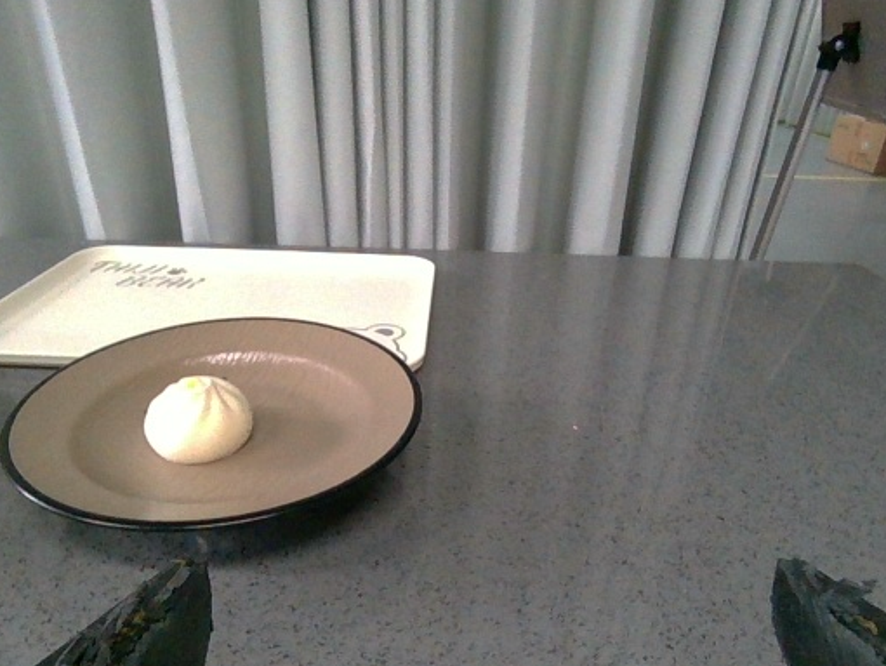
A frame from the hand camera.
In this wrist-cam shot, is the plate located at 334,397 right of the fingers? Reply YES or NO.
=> NO.
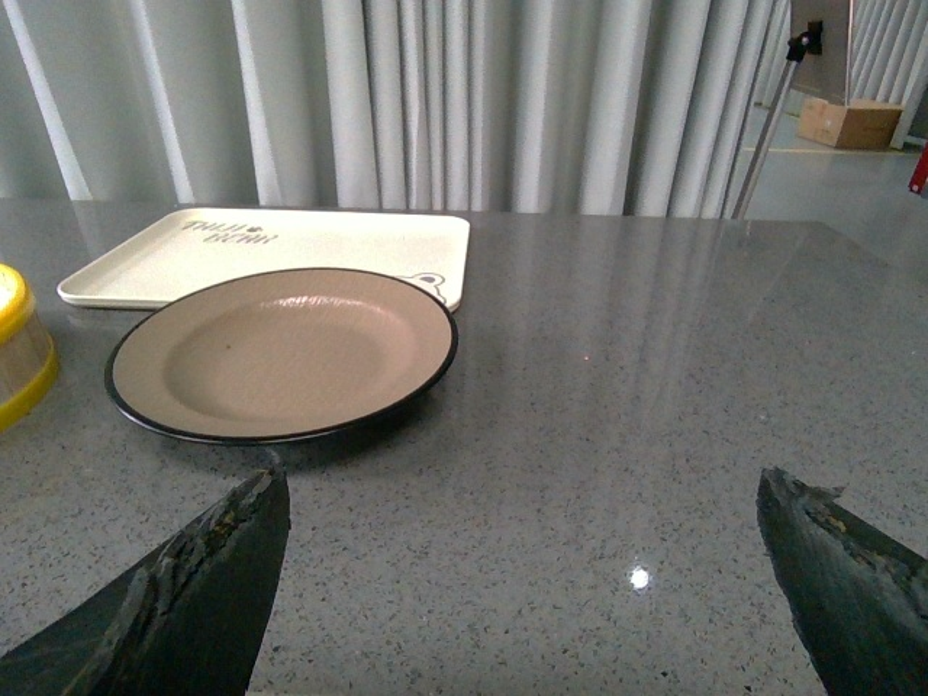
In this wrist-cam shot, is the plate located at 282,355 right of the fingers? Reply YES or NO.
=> NO.
